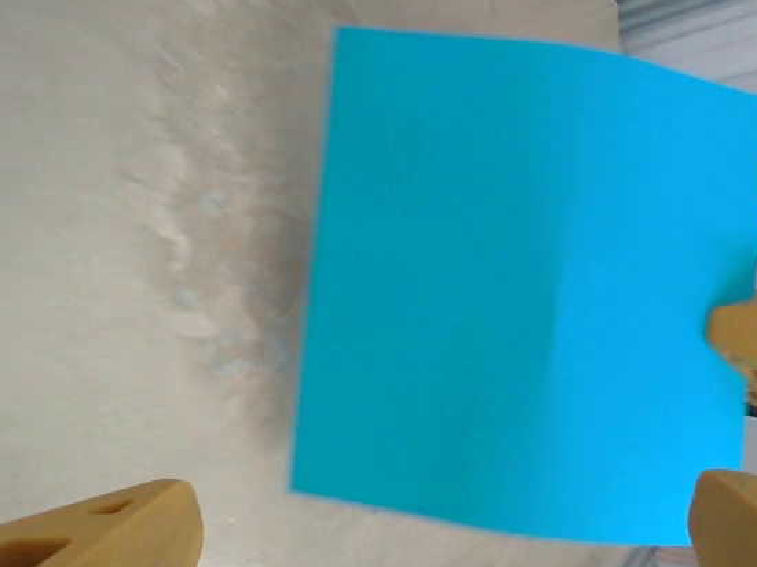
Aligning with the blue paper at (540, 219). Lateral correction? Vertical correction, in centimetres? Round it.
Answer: right by 4 and up by 1
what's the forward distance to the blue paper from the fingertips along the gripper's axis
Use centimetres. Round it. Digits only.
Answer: 13
